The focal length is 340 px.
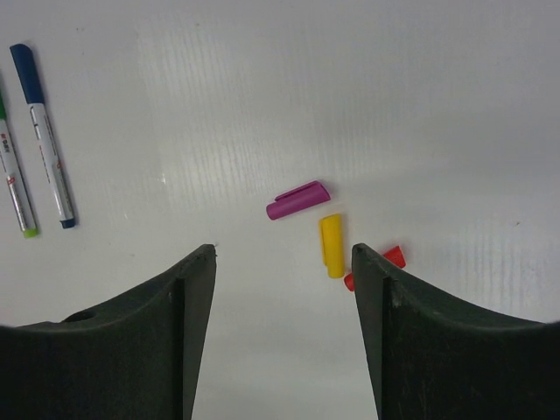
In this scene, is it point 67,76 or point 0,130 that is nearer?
point 67,76

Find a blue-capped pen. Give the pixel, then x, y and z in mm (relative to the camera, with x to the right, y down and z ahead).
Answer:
(45,140), at (-188, -58, 265)

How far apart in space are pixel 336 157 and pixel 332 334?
4.87 inches

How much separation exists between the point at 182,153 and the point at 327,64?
115 mm

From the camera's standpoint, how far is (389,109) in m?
0.197

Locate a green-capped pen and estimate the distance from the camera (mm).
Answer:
(16, 179), 286 mm

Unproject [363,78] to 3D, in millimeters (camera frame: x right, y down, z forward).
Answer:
(45, -78, 197)

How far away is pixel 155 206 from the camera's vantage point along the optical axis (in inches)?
10.21

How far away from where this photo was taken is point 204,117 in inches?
9.09

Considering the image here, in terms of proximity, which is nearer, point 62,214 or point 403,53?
point 403,53

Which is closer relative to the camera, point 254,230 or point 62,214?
point 254,230

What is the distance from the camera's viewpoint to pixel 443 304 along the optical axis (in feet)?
0.264

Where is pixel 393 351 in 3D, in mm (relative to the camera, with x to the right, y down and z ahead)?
(29, 37, 92)

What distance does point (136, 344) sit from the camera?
0.232 feet

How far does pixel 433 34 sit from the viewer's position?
7.14 inches

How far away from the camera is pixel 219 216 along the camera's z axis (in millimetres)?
245

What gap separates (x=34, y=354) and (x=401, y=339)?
0.075 m

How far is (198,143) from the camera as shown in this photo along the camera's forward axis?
0.775ft

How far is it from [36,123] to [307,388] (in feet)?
0.955
